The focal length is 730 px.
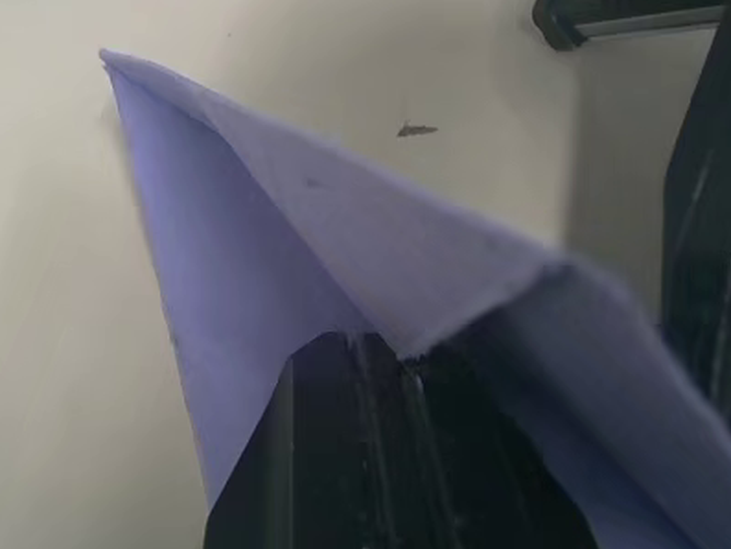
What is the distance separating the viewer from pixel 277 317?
0.314 ft

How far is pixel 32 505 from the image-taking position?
3.51 inches

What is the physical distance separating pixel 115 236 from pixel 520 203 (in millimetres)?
70

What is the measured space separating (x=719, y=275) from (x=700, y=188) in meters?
0.012

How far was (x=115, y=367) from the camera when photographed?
99 mm

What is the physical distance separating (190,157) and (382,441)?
2.45 inches

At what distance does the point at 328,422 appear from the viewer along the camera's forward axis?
0.066 meters

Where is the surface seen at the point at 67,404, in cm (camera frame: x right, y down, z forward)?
(-4.2, 1.8, 9.8)

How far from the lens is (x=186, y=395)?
0.316 feet

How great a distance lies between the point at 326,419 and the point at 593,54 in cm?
11.3

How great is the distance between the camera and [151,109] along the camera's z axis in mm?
115

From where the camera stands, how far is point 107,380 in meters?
0.099

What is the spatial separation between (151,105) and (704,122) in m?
0.080

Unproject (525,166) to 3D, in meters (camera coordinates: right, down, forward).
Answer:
(0.029, -0.020, 0.136)

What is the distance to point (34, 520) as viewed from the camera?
88mm

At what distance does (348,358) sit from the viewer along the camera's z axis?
74 millimetres

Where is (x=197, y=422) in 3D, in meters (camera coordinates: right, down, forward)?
(-0.022, 0.020, 0.095)

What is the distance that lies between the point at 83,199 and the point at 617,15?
0.323ft
